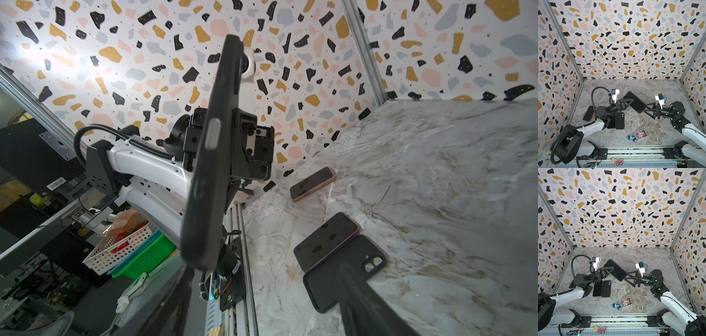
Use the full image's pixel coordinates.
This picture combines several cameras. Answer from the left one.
### In order to align with the black phone case at <203, 189>, should the arm translate left or right? Answer in a sentence.
The answer is left.

### For the tool to point directly at the black phone case at <203, 189>, does it move up or down in the camera picture? Answer in a sentence.
The answer is up.

